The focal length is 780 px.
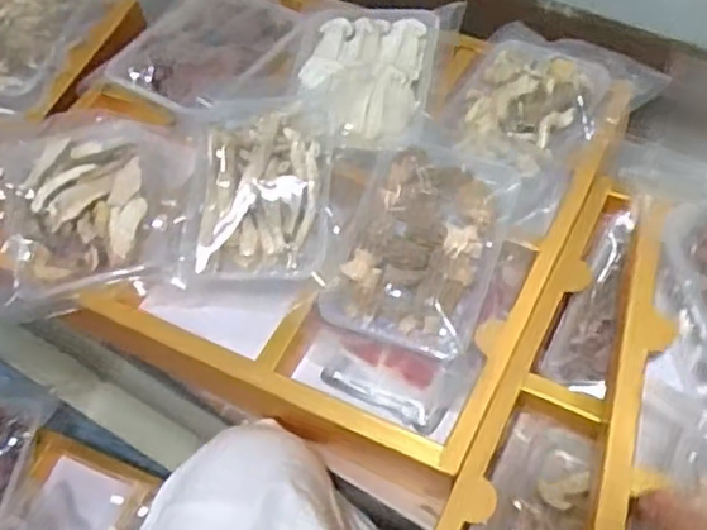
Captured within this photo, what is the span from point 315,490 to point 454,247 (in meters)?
0.194

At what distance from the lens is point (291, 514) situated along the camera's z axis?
497 millimetres

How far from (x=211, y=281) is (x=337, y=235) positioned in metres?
0.100

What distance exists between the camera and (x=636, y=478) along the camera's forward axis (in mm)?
409

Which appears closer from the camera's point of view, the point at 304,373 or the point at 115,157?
the point at 304,373

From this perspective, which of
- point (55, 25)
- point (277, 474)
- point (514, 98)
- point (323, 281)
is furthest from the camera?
point (55, 25)

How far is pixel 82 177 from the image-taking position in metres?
0.637

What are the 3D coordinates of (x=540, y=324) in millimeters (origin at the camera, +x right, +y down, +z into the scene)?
(135, 43, 551)

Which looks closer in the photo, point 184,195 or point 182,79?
point 184,195

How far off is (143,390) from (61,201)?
43.2 centimetres

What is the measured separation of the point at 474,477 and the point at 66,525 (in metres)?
0.604

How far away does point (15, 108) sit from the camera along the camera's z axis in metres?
0.722

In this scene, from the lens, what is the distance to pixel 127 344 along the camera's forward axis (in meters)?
0.956

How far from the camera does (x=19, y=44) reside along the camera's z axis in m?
0.744

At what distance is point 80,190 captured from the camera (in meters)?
0.630

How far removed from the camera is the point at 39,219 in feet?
2.040

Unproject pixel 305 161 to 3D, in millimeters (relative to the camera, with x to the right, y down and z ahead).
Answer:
(-37, -80, 599)

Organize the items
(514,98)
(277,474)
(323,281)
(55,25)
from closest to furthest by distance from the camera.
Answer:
(277,474) → (323,281) → (514,98) → (55,25)

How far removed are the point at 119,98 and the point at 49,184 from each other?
0.127 meters

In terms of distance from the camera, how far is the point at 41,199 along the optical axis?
62.7 centimetres

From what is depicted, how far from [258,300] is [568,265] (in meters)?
0.233

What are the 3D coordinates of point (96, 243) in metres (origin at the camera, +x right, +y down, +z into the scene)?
(-0.196, -0.017, 0.605)
